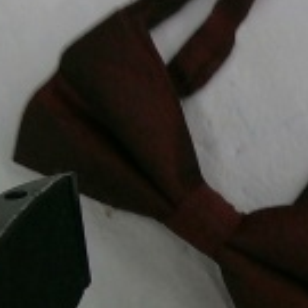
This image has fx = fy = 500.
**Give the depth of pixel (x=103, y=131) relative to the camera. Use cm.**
14.5

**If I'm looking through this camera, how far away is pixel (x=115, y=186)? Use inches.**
5.7

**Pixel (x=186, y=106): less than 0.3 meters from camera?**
yep

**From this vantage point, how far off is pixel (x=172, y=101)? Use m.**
0.139

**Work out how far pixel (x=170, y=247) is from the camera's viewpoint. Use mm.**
152

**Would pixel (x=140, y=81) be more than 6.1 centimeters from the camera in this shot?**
yep

